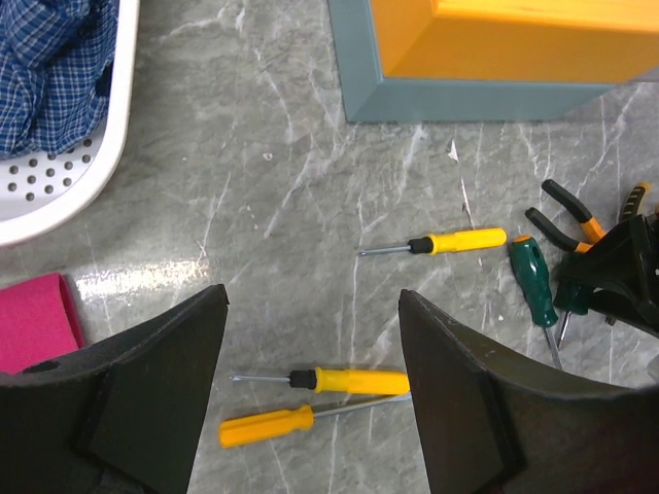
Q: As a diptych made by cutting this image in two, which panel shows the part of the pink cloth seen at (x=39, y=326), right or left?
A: Left
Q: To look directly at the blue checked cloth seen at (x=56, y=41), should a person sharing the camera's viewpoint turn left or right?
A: Left
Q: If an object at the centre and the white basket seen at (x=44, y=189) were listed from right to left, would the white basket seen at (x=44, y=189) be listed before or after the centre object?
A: After
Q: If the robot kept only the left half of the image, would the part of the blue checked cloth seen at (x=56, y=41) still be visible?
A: Yes
